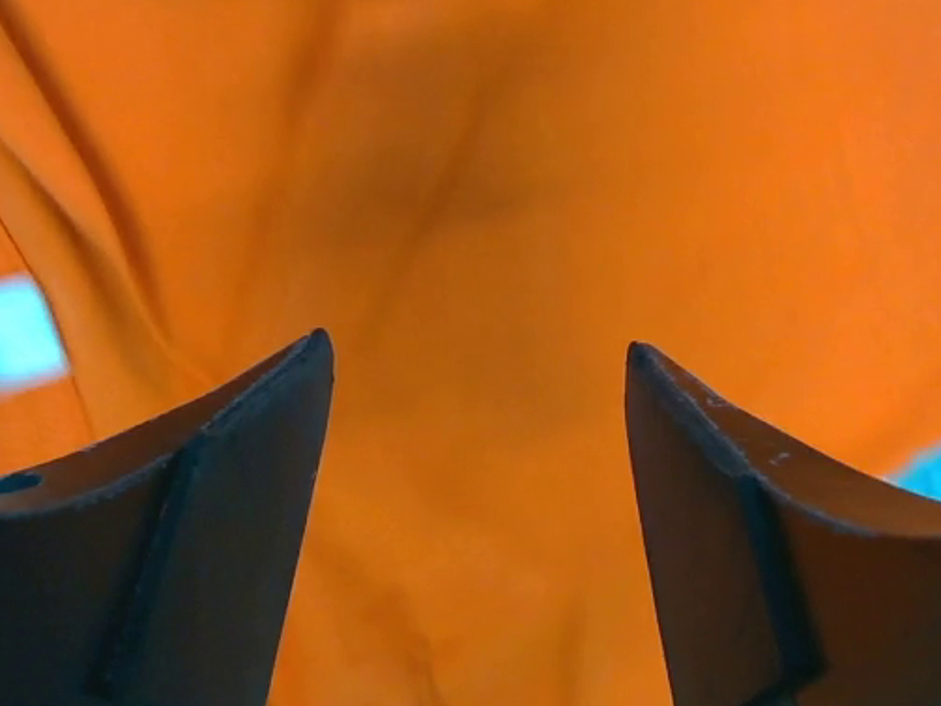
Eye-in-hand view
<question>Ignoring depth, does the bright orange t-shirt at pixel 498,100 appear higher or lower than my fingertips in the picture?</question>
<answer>Higher</answer>
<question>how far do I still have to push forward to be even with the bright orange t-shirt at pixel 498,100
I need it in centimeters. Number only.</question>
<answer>11.5</answer>
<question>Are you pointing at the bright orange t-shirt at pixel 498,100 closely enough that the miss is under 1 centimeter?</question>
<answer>Nope</answer>
